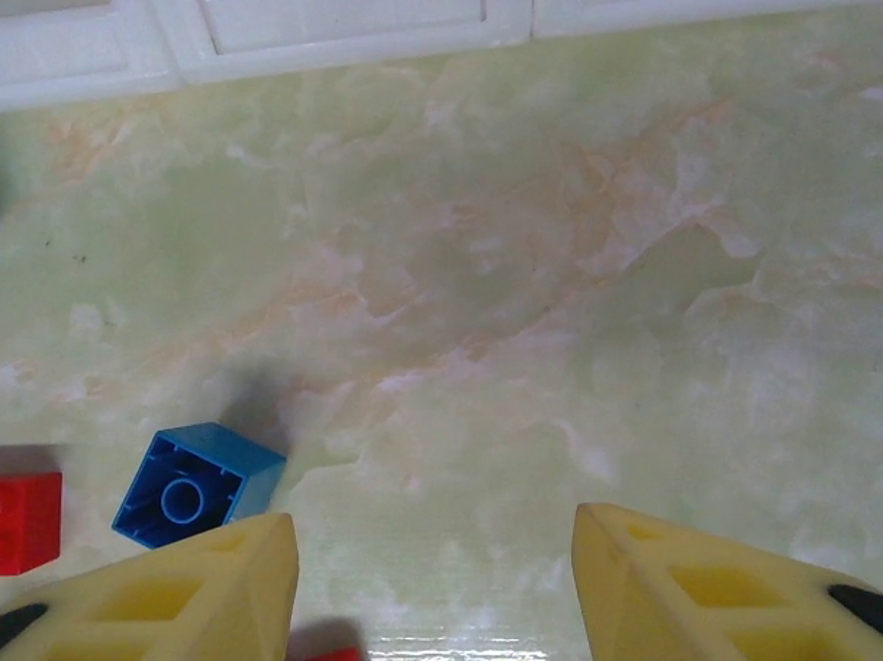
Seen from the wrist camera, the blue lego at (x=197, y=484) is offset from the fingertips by 0.07 meters to the left.
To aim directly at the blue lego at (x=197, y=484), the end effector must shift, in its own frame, down.
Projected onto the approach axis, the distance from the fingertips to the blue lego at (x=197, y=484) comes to 0.06 meters.
